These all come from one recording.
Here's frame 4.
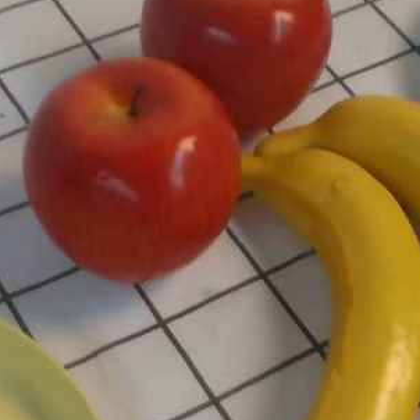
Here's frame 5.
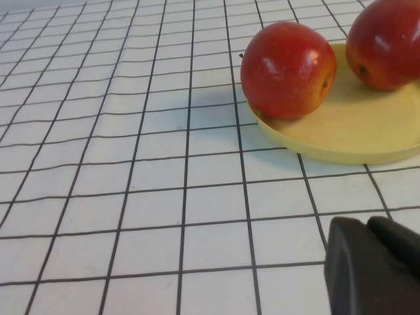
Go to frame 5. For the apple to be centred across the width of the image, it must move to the left.
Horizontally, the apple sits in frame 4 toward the left.
